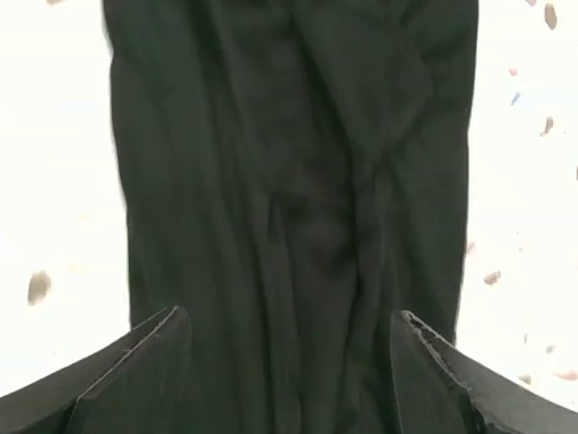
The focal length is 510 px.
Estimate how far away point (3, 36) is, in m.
0.269
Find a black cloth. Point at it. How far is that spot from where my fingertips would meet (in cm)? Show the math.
Where the fingertips would meet: pixel (288, 320), depth ≈ 14.8 cm
Black cloth: pixel (292, 72), depth ≈ 30.7 cm
Forward = object depth − fingertip depth = 30.7 − 14.8 = 15.9 cm
Right of the fingertips ≈ -0.7 cm
Down from the fingertips ≈ -12.2 cm
Total distance = √(forward² + right² + down²) = √(15.9² + (-0.7)² + (-12.2)²) = 20.1 cm
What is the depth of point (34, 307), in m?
0.276
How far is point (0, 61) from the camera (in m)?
0.269
